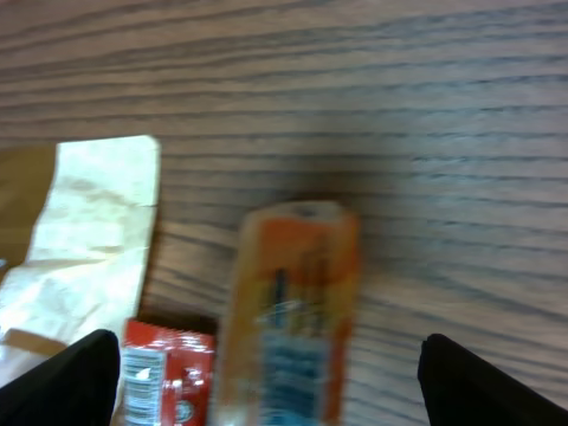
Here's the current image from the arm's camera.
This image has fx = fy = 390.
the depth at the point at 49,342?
about 127 mm
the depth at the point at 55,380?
about 68 mm
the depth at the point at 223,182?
about 140 mm
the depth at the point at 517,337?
about 123 mm
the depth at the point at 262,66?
about 135 mm
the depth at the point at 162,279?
about 146 mm
